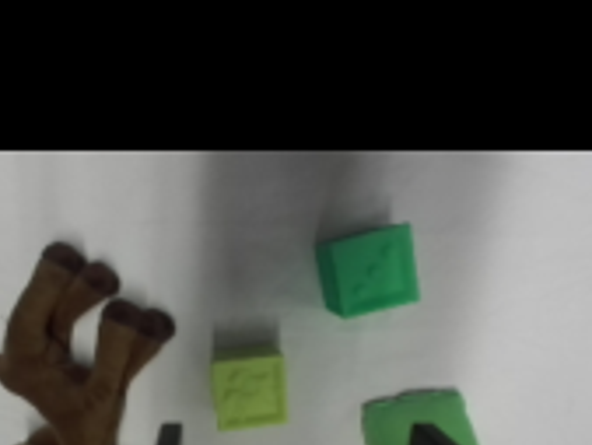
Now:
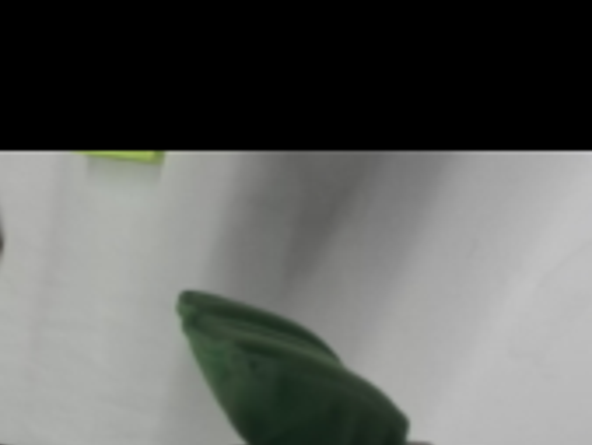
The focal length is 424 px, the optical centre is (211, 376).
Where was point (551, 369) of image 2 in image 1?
out of view
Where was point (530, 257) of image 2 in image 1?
out of view
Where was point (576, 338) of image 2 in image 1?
out of view
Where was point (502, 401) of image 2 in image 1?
out of view
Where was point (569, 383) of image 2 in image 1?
out of view
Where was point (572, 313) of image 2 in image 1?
out of view
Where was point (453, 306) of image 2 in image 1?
out of view
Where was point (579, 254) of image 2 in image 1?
out of view
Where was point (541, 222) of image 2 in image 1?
out of view
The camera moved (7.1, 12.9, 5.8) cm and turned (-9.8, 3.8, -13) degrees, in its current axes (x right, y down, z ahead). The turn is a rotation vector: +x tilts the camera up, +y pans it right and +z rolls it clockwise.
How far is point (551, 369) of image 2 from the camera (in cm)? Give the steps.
Same point in image 1: out of view, so can't triangulate
Depth ≈ 38.1 cm
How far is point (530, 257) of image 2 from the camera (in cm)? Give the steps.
Same point in image 1: out of view, so can't triangulate
Depth ≈ 34.2 cm
